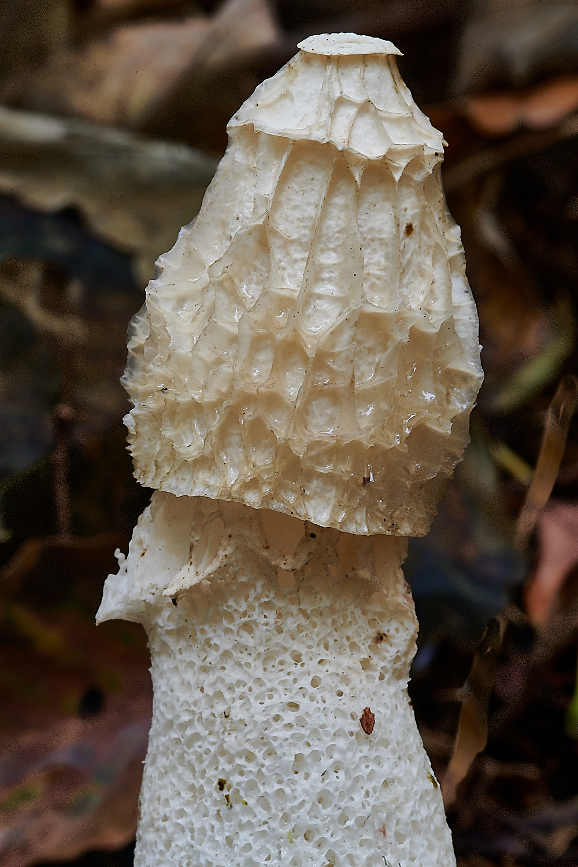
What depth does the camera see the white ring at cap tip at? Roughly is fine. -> 12 cm.
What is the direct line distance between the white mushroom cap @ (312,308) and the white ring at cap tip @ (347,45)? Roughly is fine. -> 2 cm.
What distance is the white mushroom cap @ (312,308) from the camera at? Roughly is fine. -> 12 cm.
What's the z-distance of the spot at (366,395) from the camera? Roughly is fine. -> 12 cm.
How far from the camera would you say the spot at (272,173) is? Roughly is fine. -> 12 cm.
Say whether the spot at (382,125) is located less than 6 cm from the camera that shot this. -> No.
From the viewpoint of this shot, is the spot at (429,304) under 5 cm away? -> No.
